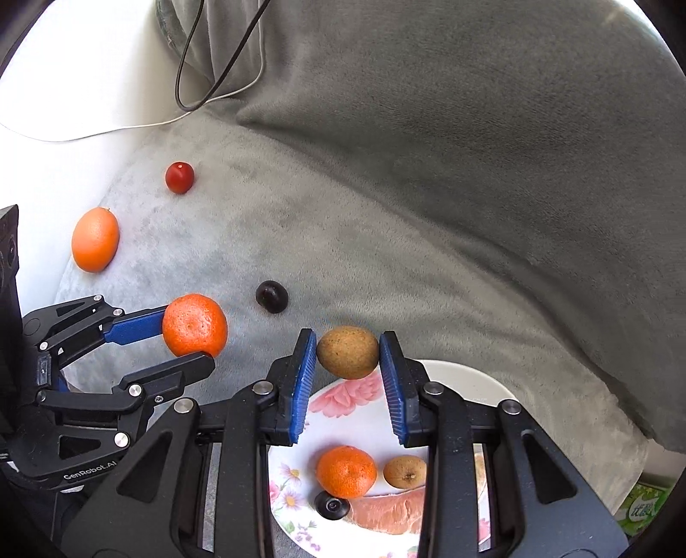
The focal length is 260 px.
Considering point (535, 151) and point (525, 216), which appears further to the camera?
point (525, 216)

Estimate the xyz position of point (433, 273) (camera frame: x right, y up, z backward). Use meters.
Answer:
(0.062, -0.002, -0.178)

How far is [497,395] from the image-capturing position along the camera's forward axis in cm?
12.8

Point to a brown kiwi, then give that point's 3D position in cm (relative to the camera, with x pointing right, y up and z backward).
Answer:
(347, 352), at (0.1, -3.6, -11.3)

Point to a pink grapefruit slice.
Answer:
(386, 511)

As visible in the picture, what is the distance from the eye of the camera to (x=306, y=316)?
18.1 centimetres

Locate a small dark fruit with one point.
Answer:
[331, 505]

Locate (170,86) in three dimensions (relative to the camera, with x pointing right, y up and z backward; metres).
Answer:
(-0.245, 0.259, -0.239)

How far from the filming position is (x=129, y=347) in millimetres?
187

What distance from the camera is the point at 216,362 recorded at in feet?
0.584

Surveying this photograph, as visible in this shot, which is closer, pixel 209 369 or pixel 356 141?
pixel 209 369

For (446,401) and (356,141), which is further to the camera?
(356,141)

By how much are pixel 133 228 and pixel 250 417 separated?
0.915ft

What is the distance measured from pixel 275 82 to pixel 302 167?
0.089 meters

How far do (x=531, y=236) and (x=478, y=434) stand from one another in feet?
0.423

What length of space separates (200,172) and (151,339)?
17.1 centimetres

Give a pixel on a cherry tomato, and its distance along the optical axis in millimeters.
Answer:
[179, 177], 208 millimeters

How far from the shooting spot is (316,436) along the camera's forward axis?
14.0cm

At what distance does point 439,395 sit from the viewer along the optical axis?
7.5cm

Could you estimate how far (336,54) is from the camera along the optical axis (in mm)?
117

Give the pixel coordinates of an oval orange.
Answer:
(94, 239)

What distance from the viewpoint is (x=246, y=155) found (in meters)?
0.223

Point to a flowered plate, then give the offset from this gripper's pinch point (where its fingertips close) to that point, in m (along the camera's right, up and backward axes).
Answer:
[472,378], offset (0.073, -0.026, -0.003)
